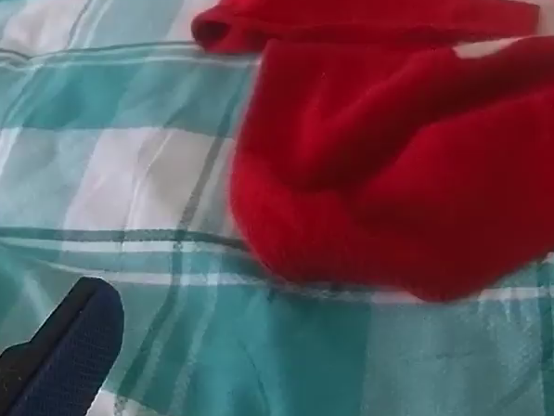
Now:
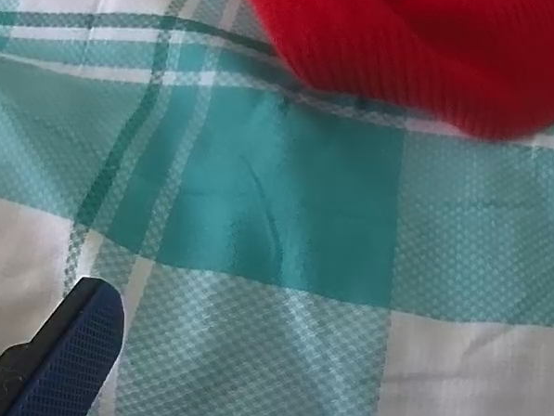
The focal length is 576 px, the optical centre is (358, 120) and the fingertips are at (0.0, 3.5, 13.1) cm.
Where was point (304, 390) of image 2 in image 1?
out of view
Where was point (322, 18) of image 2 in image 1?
[286, 230]
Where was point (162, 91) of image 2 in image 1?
[181, 291]
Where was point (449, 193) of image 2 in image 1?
[407, 352]
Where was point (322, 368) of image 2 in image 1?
out of view
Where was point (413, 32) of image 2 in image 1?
[364, 228]
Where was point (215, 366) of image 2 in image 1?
out of view
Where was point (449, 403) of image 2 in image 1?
out of view
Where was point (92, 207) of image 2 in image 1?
[130, 383]
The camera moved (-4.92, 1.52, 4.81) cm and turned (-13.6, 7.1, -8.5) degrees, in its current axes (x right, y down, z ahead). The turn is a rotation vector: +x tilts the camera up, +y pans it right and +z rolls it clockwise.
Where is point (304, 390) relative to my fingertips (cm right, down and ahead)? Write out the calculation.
In image 1: out of view, so can't triangulate
Depth by eye ≈ 14.4 cm
Right of the camera ≈ -1.4 cm
Down from the camera ≈ 7.3 cm
From the fingertips = (right, down, depth) − fingertips = (-1.4, 7.3, 14.4) − (0.0, 3.5, 13.1) = (-1.4, 3.8, 1.3) cm
Between the fingers? no
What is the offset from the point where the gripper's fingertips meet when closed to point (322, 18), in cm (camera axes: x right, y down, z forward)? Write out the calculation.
In image 1: (286, 230)
Lens distortion: small
With the camera's turn undone = (286, 230) rotated by (13.6, -7.1, 8.5) degrees = (208, 76)
Disparity in x = 208 − 322 = -114 px
Pixels from centre = 208 − 358 = -150 px
Depth = (focal length × move right − pixels from centre × move ahead) ÷ disparity = (576 × (-4.92) − (-150) × 4.81) ÷ (-114) = (-2833.92 − (-721.5)) ÷ (-114) = -2112.42 ÷ (-114) = 18.5 cm
Right of the camera = (x − centre x) × depth ÷ focal length = (322 − 358) × 18.5 ÷ 576 = -1.2 cm
Down from the camera = (y − centre y) × depth ÷ focal length = (18 − 120) × 18.5 ÷ 576 = -3.3 cm
From the fingertips = (right, down, depth) − fingertips = (-1.2, -3.3, 18.5) − (0.0, 3.5, 13.1) = (-1.2, -6.8, 5.4) cm
Between the fingers? no
